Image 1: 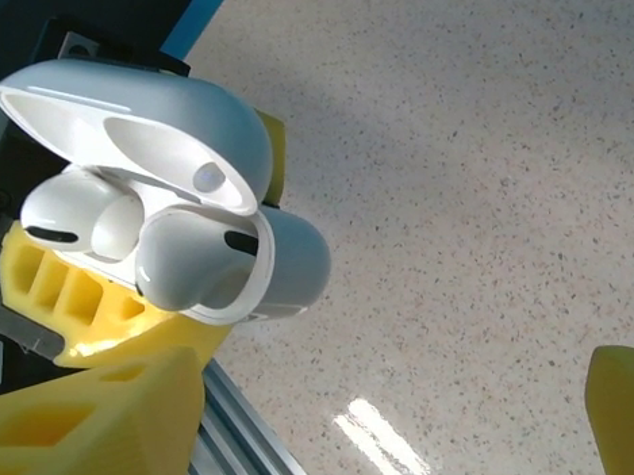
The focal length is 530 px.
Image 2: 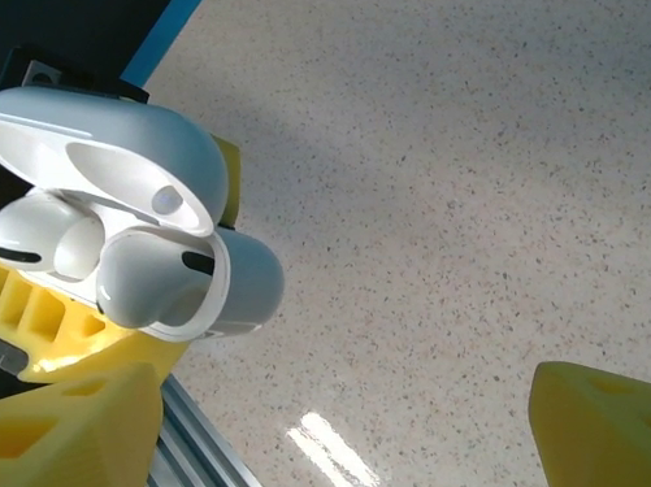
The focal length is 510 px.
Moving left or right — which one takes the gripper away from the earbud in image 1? Right
